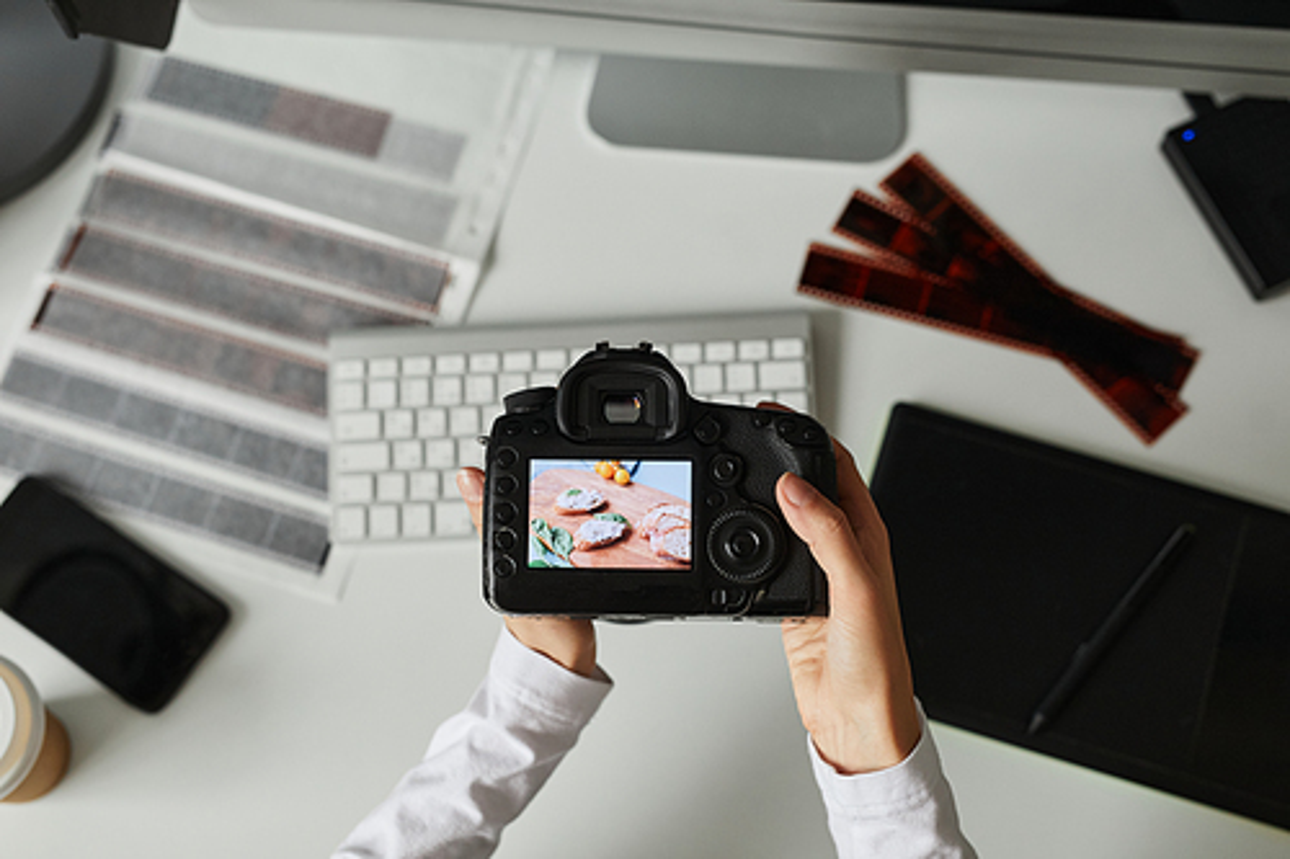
Question: Please tell me whether the dslr camera or the black pen is farther from the camera.
Answer: black pen

Question: Let me know the length of the black pen. Use mm.
Answer: 147

Question: How much does the monitor stand at (749, 109) measure along its longest side? Use mm.
Answer: 195

